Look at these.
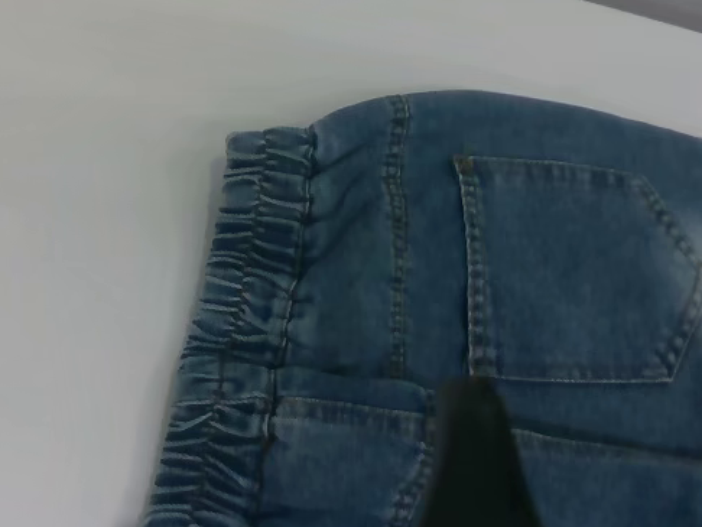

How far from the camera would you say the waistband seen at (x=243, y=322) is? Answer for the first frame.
38.5 cm
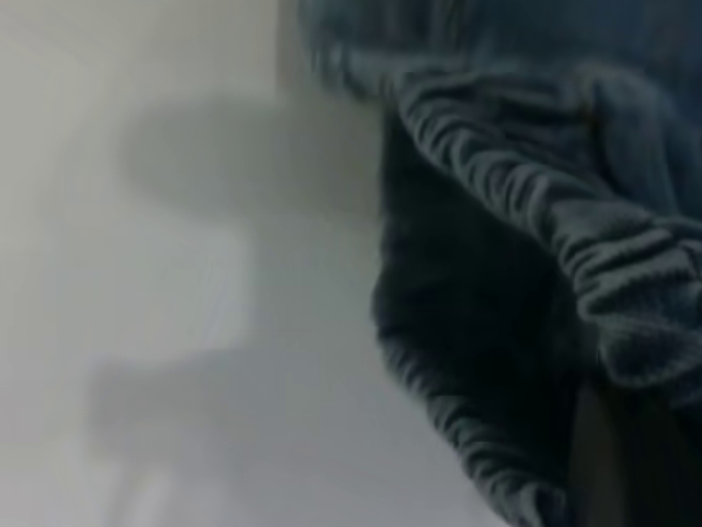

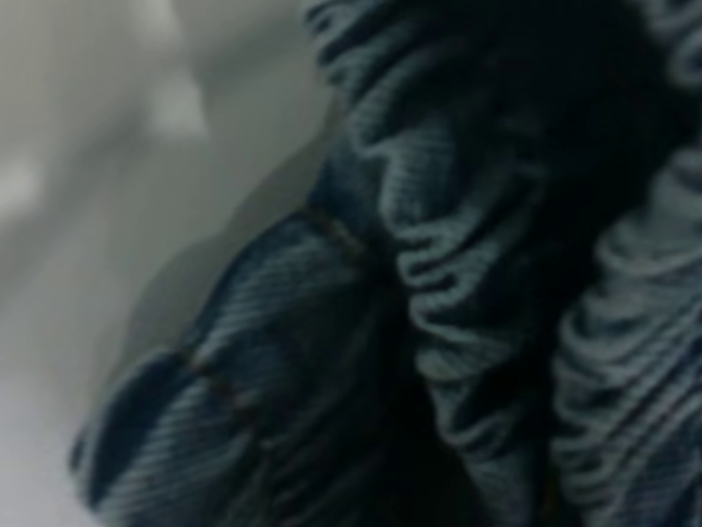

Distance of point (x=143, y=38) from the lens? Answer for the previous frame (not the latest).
23.5 cm
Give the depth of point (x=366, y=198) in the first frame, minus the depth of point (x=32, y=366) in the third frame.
31.5 cm
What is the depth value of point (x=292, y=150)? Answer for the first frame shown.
40.9 cm
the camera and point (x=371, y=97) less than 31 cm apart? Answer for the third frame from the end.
no
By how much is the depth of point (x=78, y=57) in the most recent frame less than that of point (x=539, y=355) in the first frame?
33.0 cm
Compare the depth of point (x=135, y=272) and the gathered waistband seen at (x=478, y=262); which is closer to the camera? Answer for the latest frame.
the gathered waistband seen at (x=478, y=262)
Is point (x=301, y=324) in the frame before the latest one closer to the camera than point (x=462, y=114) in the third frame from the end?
yes
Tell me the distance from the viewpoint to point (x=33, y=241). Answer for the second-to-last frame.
23.4 cm
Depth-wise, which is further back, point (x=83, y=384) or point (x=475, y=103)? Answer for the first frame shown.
point (x=475, y=103)
